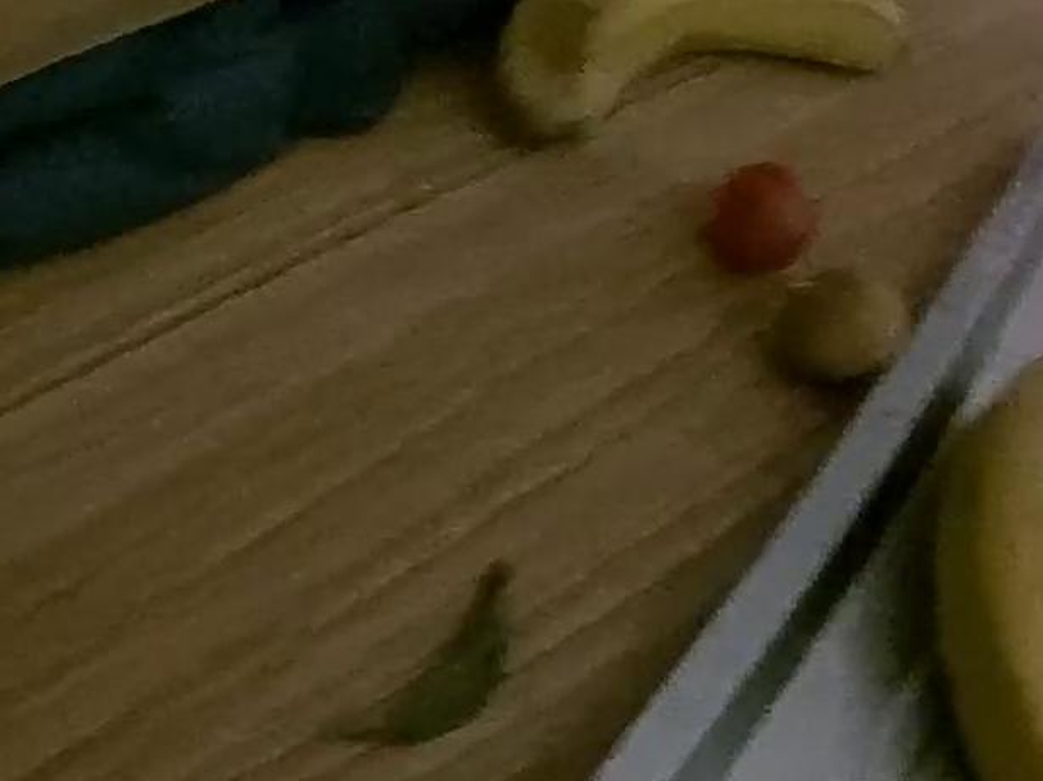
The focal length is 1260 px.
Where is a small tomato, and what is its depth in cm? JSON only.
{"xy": [761, 213], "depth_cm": 27.9}
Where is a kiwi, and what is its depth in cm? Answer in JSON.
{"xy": [840, 323], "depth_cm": 26.5}
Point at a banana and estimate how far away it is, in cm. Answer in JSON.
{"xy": [702, 16], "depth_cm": 30.9}
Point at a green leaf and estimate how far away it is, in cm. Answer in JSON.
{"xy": [444, 678], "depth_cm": 23.2}
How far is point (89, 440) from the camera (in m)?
0.24
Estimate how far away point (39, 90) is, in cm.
22.9
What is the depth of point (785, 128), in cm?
32.1
